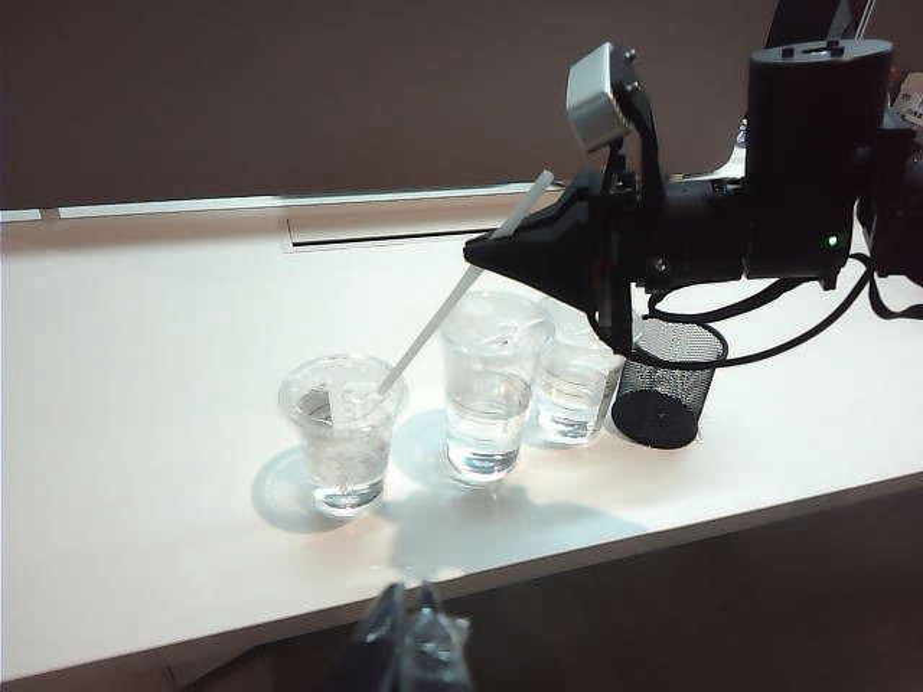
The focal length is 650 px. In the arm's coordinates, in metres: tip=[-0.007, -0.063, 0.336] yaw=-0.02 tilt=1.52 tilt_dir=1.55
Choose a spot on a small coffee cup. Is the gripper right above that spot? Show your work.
Small coffee cup: pixel (345, 433)
Spot straight below the gripper: below the picture
Error right in the picture ≈ -0.078 m
Error up in the picture ≈ 0.303 m
Picture right, in the arm's axes = (cos(yaw), sin(yaw)) = (cos(-0.02), sin(-0.02)) = (1.000, -0.020)
Picture up, in the arm's axes = (-sin(yaw), cos(yaw)) = (0.020, 1.000)
Move = error right × picture right + error up × picture up = -0.078 × (1.000, -0.020) + 0.303 × (0.020, 1.000) = (-0.072, 0.305) m
Target = tip + move = (-0.007, -0.063) + (-0.072, 0.305) = (-0.079, 0.242) m
Distance to move = √((-0.072)² + 0.305²) = 0.313 m
Lined up (within 0.02 m)? 0.313 ≥ 0.02, so no
